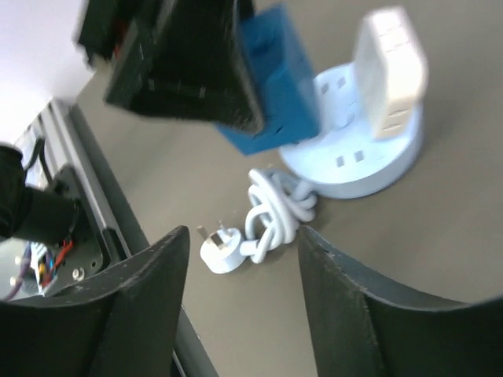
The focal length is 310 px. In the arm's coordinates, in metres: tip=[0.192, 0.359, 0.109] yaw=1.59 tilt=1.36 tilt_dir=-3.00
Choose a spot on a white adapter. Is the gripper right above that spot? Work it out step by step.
White adapter: at (390, 59)
Spot straight below the gripper: (309, 269)
Gap right in the image ≈ 0.082 m
Gap up in the image ≈ 0.084 m
Image right, in the arm's axes = (cos(yaw), sin(yaw)) = (cos(1.59), sin(1.59)) = (-0.019, 1.000)
Image up, in the arm's axes = (-sin(yaw), cos(yaw)) = (-1.000, -0.019)
Move = gap right × image right + gap up × image up = 0.082 × (-0.019, 1.000) + 0.084 × (-1.000, -0.019) = (-0.086, 0.080) m
New position = tip + move = (0.192, 0.359) + (-0.086, 0.080) = (0.106, 0.439) m
Length of the move = √((-0.086)² + 0.080²) = 0.117 m
Lined up (within 0.02 m)? 0.117 ≥ 0.02, so no
